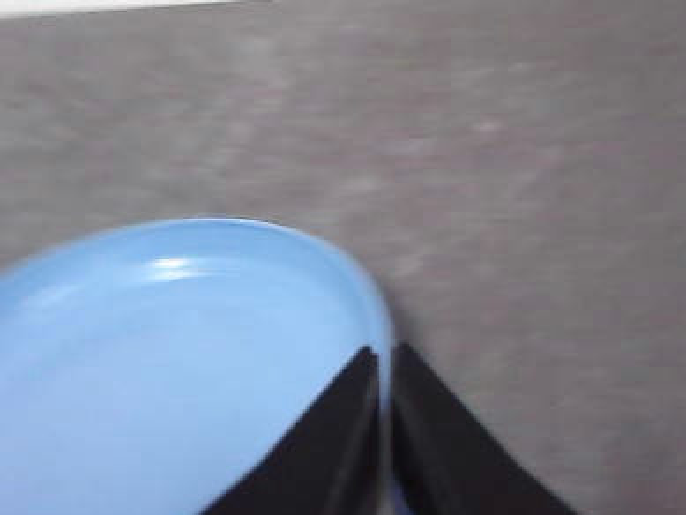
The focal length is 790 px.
* **jaw alignment to the plate at (94, 420) (mm; count right and up as positive):** [-110, -124]
* **remaining stroke from the gripper tips to the plate at (94, 420) (mm):** 148
